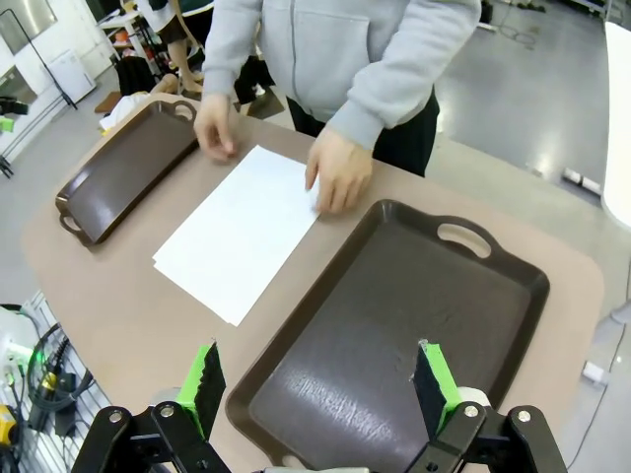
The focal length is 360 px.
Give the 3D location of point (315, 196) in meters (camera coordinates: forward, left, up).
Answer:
(0.591, 0.003, 0.082)

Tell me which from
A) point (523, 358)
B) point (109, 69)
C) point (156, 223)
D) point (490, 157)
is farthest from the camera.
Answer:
point (109, 69)

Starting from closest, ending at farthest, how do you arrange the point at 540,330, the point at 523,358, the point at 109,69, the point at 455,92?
the point at 523,358
the point at 540,330
the point at 455,92
the point at 109,69

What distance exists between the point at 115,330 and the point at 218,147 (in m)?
0.387

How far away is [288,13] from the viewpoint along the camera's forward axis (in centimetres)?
54.5

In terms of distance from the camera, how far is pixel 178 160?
0.701m

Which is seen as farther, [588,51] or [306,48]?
[588,51]

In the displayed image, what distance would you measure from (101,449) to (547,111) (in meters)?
2.511

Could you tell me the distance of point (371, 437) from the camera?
0.380 metres

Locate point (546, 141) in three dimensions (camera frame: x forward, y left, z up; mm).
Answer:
(1712, -1334, 609)

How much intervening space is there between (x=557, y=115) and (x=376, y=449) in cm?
231.9

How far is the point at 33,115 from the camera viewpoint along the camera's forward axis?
2749 mm

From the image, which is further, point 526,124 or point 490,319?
point 526,124

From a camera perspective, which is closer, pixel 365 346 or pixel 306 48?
pixel 365 346

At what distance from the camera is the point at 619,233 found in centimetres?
133.9

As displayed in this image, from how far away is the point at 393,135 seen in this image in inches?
29.13

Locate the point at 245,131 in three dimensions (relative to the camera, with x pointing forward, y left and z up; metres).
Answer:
(0.724, 0.155, 0.244)

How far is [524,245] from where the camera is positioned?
0.476 m

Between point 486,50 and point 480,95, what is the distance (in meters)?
0.678

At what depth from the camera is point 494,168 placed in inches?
65.56

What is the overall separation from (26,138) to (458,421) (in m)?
4.341

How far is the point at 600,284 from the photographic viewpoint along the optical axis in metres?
0.417

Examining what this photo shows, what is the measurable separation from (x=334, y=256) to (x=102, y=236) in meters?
0.470
